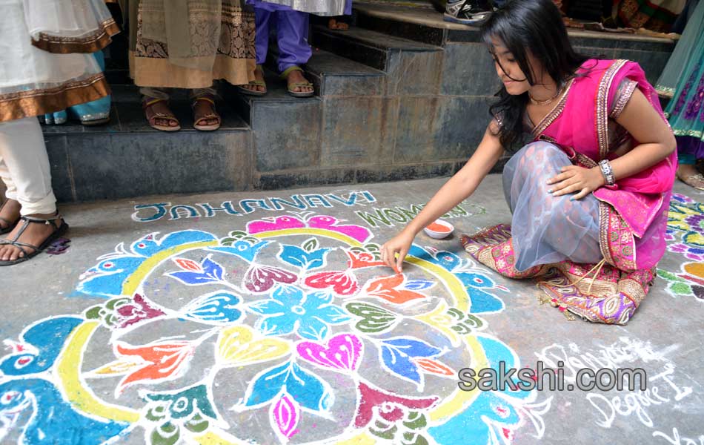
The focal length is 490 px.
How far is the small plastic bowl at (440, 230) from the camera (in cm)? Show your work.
Edges: (423, 229), (454, 229)
Actual size ~ 13.1 cm
Size in the image = 454 - 423 = 31 px
Depth = focal length * actual size / size in the image = 490 * 13.1 / 31 = 207.1 cm
